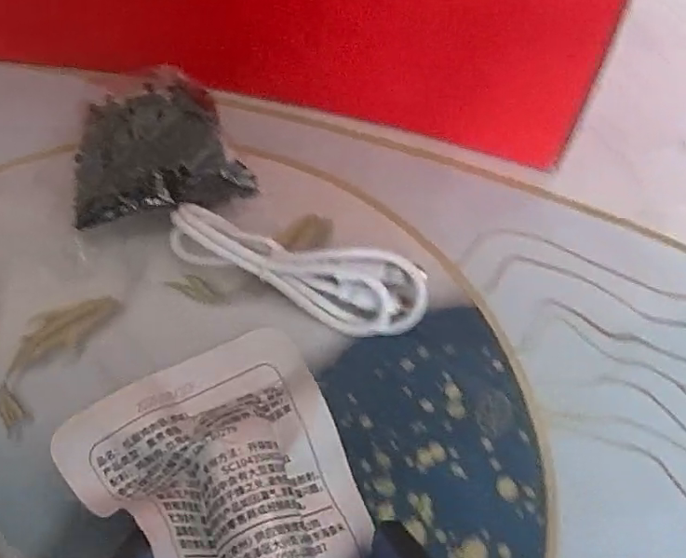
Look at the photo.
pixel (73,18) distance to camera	22.6 cm.
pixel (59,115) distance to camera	23.8 cm.
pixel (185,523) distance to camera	13.9 cm.
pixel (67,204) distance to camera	21.5 cm.
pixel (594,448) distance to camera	18.5 cm.
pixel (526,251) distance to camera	22.0 cm.
